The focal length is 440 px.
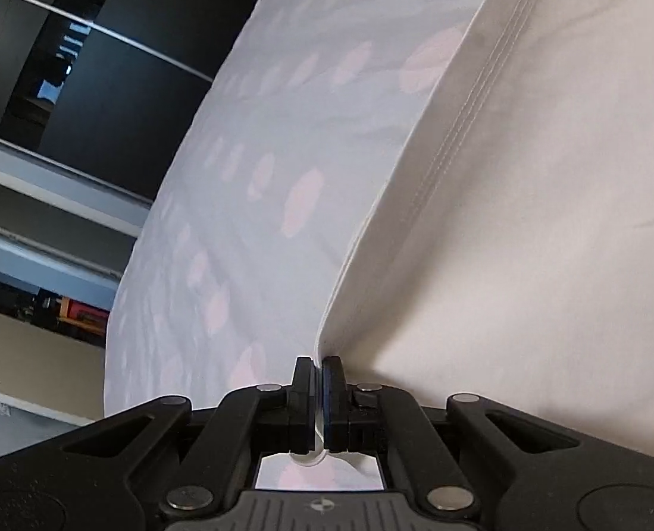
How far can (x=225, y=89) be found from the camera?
3.095 feet

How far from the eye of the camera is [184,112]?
2.044 m

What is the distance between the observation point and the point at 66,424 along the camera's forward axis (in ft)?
5.235

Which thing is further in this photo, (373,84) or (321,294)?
(373,84)

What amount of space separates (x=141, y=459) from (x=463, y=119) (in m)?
0.196

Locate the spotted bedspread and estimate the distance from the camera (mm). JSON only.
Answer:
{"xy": [272, 151], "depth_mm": 515}

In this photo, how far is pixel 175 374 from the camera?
1.749ft

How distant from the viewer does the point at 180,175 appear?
3.276 ft

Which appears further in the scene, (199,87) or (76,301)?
(76,301)

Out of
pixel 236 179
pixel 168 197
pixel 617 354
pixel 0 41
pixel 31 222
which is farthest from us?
pixel 31 222

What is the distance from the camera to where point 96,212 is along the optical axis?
201.2cm

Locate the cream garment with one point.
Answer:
[587,163]

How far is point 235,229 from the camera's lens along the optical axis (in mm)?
519

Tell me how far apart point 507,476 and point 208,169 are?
2.507 feet

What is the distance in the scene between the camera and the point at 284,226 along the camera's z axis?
0.411 metres

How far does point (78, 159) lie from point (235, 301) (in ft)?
6.442

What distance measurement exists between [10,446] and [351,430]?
6.087 feet

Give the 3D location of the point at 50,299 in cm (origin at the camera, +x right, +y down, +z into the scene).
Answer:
(-236.3, 29.6, 326.8)

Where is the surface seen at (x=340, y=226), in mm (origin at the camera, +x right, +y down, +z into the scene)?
(10, -28, 327)
